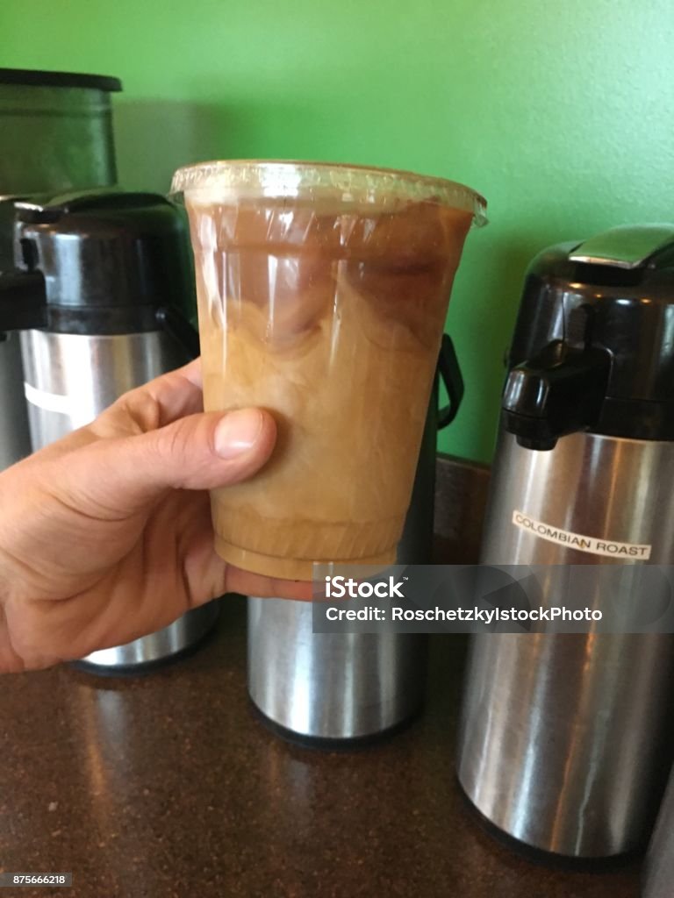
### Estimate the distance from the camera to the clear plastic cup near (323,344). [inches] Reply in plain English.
Along the camera's viewing axis, the clear plastic cup near (323,344) is 13.5 inches out.

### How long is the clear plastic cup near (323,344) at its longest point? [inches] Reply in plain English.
In the real world, the longest dimension of the clear plastic cup near (323,344) is about 4.8 inches.

